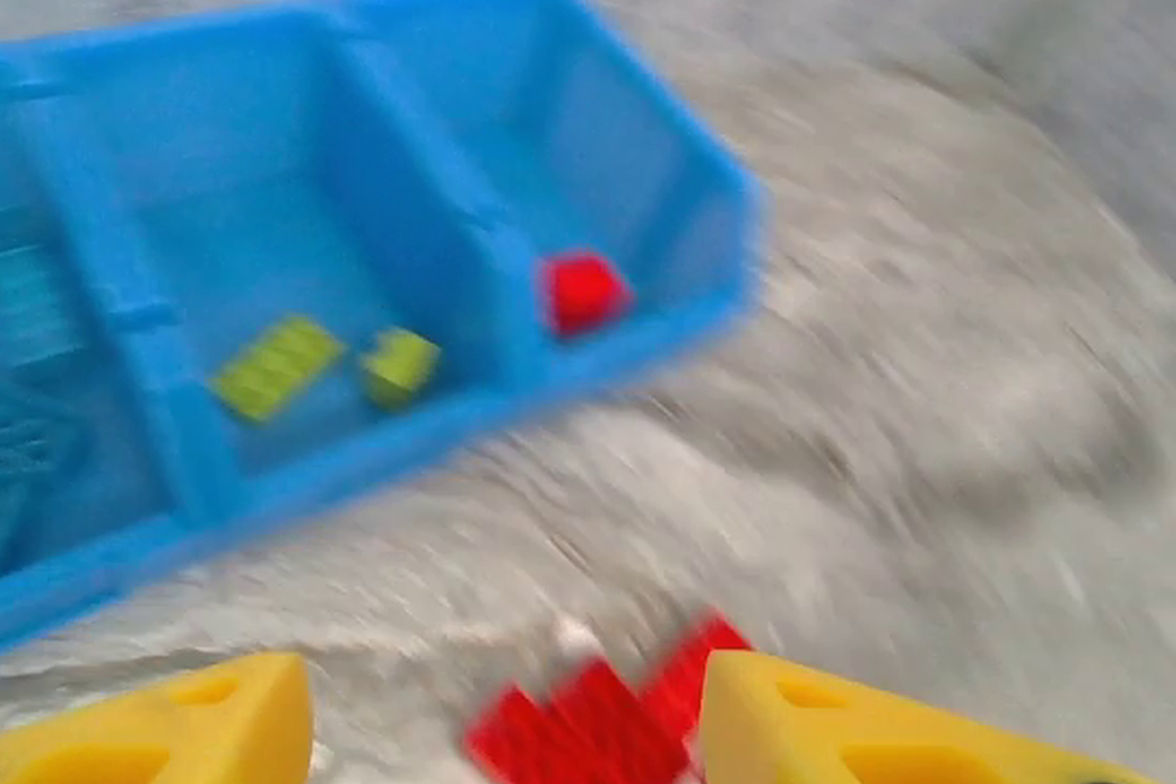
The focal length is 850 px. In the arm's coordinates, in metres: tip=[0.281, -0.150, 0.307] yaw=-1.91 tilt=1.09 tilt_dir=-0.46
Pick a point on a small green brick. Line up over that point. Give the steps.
Small green brick: at (402, 365)
Going straight down, the gripper lands: below the picture
Error right in the picture ≈ 0.003 m
Error up in the picture ≈ 0.231 m
Picture right, in the arm's axes = (cos(yaw), sin(yaw)) = (cos(-1.91), sin(-1.91)) = (-0.333, -0.943)
Picture up, in the arm's axes = (-sin(yaw), cos(yaw)) = (0.943, -0.333)
Move = error right × picture right + error up × picture up = 0.003 × (-0.333, -0.943) + 0.231 × (0.943, -0.333) = (0.217, -0.080) m
Target = tip + move = (0.281, -0.150) + (0.217, -0.080) = (0.498, -0.230) m
Length of the move = √(0.217² + (-0.080)²) = 0.231 m
Lined up before moving (within 0.02 m)? 0.231 ≥ 0.02, so no
